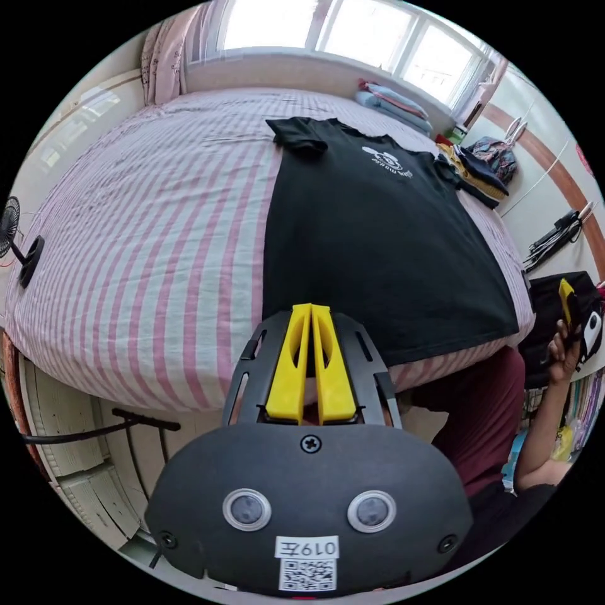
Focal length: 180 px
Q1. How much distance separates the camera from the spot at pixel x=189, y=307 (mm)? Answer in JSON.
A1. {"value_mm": 165}

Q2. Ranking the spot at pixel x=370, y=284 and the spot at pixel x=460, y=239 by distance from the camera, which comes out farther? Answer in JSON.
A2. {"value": "spot at pixel x=460, y=239"}

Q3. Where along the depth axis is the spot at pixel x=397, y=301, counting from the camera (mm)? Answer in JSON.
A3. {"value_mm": 202}

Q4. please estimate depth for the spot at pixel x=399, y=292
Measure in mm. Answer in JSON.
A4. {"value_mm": 207}

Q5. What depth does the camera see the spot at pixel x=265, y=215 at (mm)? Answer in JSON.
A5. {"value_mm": 230}

